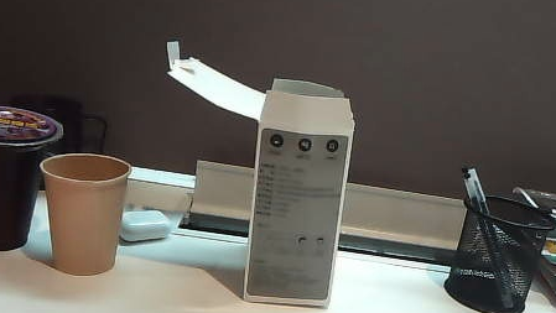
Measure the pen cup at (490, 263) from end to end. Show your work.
Real span ≈ 12.6 cm
Opposite edges: (473, 309), (515, 200)
Apparent span = √((515 − 473)² + (309 − 200)²) = 117 px
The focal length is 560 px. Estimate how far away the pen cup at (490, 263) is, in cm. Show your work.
Depth = focal length × real span ÷ apparent span = 560 × 12.6 ÷ 117 = 60.3 cm
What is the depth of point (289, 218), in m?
0.482
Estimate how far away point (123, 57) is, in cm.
68.2
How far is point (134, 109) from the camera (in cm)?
70.6
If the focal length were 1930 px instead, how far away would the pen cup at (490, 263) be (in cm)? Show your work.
Depth = focal length × real span ÷ apparent span = 1930 × 12.6 ÷ 117 = 207.8 cm
